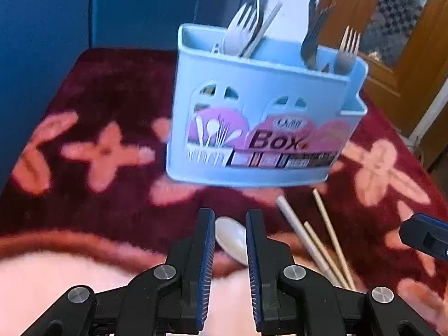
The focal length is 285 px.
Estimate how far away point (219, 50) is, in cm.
25.5
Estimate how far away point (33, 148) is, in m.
0.262
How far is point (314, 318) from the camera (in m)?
0.060
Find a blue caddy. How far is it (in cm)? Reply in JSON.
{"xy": [261, 113], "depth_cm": 23.8}
